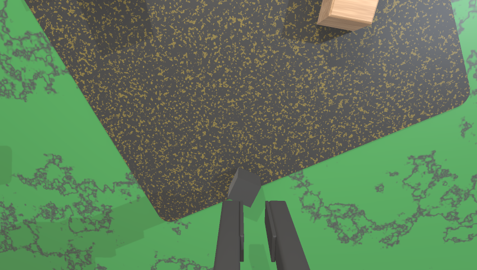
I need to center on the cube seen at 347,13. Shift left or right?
right
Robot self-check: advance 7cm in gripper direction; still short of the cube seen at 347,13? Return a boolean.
False
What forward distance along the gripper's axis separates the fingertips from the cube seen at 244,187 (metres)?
0.042
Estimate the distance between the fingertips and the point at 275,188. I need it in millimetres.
72
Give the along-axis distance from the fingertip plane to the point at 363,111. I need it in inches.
2.4
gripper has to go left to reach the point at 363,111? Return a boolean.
False
